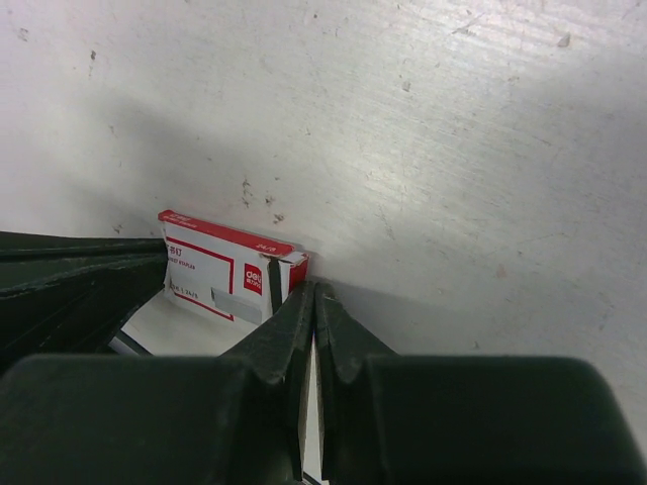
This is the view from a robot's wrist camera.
**Question:** Report the point-to-point distance between the surface at [539, 31] and the surface at [50, 182]. I need it in inches. Answer in JSON.
**Answer:** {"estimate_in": 9.4}

**Question:** Camera-wise, the surface at [393, 320] or the surface at [530, 416], which is closer? Answer in JSON.
**Answer:** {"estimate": "surface at [530, 416]"}

**Question:** Give the depth of the surface at [544, 283] relative to the camera. I need it in inches. Answer in JSON.
**Answer:** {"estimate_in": 4.4}

